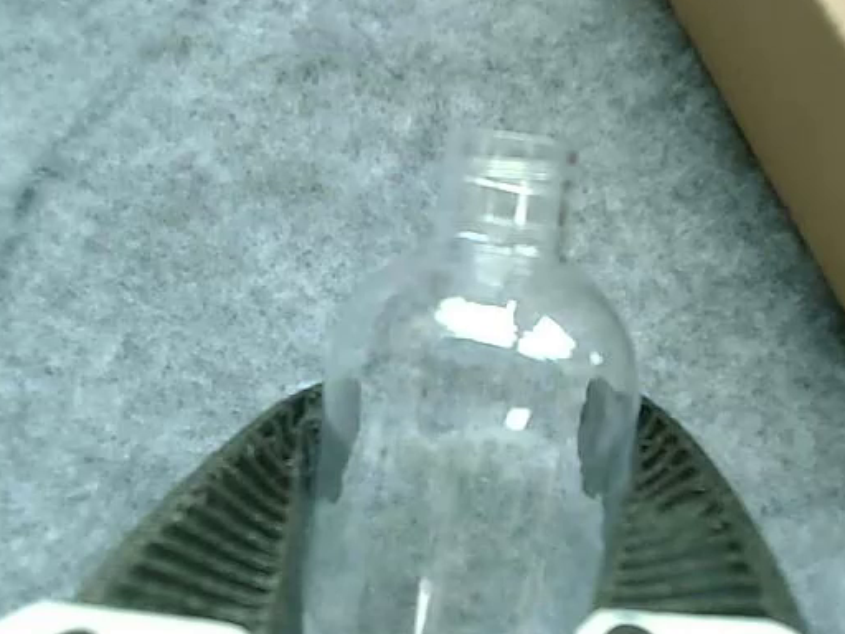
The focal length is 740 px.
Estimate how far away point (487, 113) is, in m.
0.157
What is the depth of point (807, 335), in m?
0.146
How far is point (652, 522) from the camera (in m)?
0.088
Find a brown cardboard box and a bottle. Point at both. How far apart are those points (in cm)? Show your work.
Brown cardboard box: at (835, 85), depth ≈ 12.2 cm
Bottle: at (469, 481), depth ≈ 10.6 cm
Offset across the image ≈ 8.5 cm
Depth offset = 12.2 − 10.6 = 1.6 cm
Total distance = √(offset across the image² + depth offset²) = √(8.5² + 1.6²) = 8.6 cm
